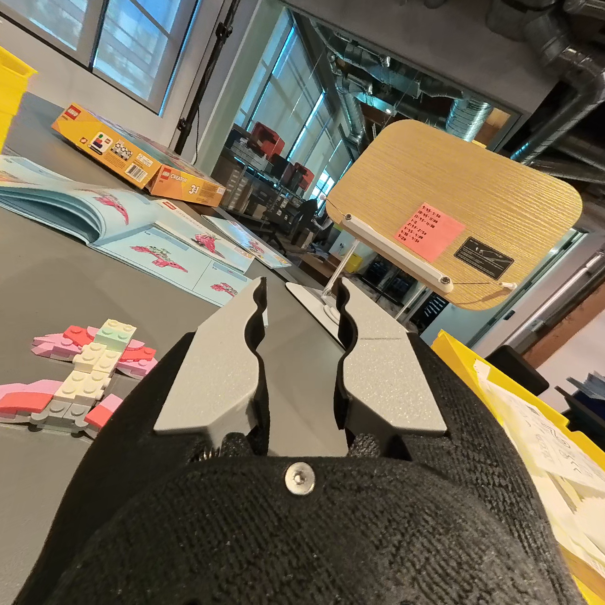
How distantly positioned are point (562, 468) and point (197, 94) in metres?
1.205

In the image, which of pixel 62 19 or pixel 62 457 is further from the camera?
pixel 62 19

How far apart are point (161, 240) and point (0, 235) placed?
154mm

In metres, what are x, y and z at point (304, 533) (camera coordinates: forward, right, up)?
(0.043, 0.000, -0.039)

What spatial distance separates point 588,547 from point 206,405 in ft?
0.865

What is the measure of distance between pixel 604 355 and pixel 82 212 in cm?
545.5

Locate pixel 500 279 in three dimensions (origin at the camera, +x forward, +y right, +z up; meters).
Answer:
(0.371, 0.290, 0.034)

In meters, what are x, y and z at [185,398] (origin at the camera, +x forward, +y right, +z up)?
(0.070, -0.032, -0.027)

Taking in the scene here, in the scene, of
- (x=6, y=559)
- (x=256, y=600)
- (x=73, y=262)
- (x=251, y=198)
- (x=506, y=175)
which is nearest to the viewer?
(x=256, y=600)

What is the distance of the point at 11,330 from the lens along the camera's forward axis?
0.144m

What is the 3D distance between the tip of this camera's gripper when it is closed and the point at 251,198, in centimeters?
450.3

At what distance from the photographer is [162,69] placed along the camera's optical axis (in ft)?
8.984

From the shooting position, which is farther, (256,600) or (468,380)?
(468,380)

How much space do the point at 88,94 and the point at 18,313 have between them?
3.399 m

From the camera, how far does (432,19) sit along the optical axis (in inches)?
87.89

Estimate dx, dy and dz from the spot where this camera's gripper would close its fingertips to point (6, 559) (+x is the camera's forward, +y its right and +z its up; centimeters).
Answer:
(-6.9, -9.8, -9.9)

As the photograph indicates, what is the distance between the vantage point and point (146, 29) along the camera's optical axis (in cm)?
244.4

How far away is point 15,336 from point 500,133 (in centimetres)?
344.8

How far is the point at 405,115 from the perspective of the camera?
394.1 cm

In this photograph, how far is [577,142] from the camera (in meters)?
2.415

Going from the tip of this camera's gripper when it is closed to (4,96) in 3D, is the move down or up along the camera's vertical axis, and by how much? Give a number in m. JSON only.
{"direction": "up", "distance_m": 0.183}

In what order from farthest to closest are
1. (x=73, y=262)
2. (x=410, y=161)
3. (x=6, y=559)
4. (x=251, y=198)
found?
(x=251, y=198) → (x=410, y=161) → (x=73, y=262) → (x=6, y=559)

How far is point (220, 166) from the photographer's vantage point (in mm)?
3608

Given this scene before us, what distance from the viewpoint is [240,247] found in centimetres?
53.1

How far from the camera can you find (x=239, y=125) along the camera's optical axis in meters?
3.869

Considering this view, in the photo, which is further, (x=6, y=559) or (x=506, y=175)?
(x=506, y=175)

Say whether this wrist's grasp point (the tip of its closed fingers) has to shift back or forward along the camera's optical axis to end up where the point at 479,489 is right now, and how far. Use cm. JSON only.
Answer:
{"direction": "back", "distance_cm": 10.2}
